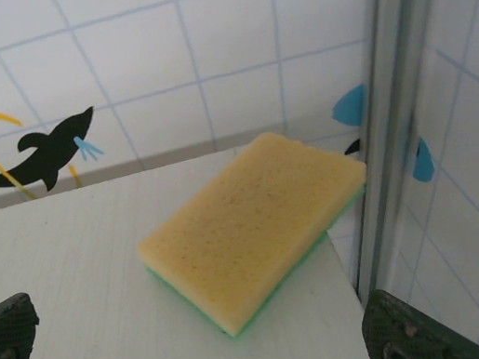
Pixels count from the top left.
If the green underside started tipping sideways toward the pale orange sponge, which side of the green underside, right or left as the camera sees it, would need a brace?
left
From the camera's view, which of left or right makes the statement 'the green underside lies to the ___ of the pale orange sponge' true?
right
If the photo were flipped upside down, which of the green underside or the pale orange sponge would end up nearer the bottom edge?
the green underside
